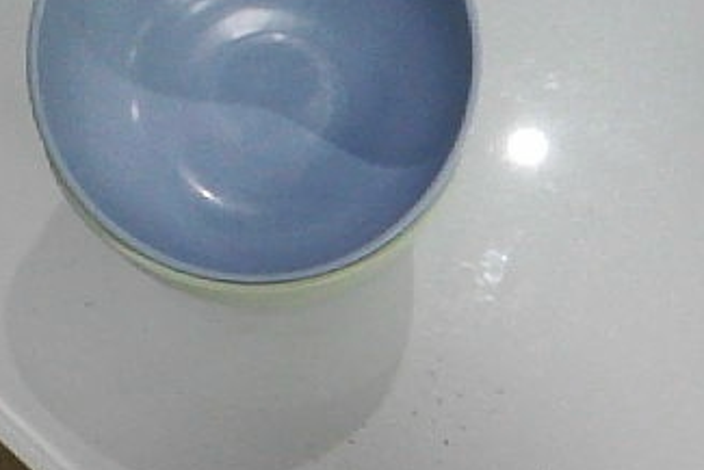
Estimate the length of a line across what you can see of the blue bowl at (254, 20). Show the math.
Physical span ~ 13.2 cm
Edge pixels: (29, 70), (473, 70)
Apparent span = 473 - 29 = 444 px
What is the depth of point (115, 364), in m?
0.364
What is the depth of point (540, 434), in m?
0.361
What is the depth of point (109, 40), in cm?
34.5
